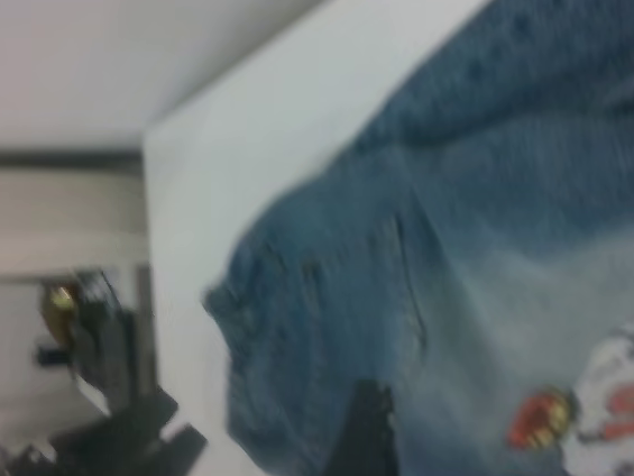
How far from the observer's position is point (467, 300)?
0.306 m

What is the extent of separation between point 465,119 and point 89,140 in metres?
0.653

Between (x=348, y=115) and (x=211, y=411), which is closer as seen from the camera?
(x=348, y=115)

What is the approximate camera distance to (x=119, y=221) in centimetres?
91.4

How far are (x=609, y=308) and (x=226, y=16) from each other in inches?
13.79

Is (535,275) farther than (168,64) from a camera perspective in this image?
No

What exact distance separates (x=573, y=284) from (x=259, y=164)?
0.320m

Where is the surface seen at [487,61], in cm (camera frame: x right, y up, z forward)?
(7.3, 7.6, 29.7)

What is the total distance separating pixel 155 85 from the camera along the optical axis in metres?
0.654

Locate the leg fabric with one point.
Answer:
(465,247)

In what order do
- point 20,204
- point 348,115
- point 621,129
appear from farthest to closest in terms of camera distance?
point 20,204 → point 348,115 → point 621,129

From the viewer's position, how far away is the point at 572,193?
26.2cm

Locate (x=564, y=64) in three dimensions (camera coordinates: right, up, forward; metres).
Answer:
(0.097, 0.068, 0.271)

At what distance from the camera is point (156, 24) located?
0.505 metres

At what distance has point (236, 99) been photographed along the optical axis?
0.580 m

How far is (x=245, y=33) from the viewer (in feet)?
1.749

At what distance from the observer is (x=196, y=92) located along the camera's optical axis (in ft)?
2.243

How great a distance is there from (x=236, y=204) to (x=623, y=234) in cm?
39.0
